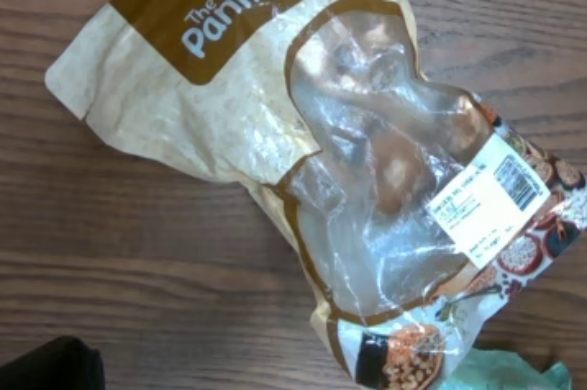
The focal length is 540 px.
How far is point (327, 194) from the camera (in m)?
0.215
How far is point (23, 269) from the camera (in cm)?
23.6
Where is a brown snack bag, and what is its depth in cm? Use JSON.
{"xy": [238, 72], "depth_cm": 19.9}
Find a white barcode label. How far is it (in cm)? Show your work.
Position in the image: (497, 194)
Opposite edges: (453, 240), (524, 163)
Span in pixels = sqrt((524 - 453)**2 + (240 - 163)**2) = 105 px
Real span ~ 4.7 cm
Distance = focal length * real span / span in pixels = 540 * 4.7 / 105 = 24.2 cm
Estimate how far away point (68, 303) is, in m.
0.240
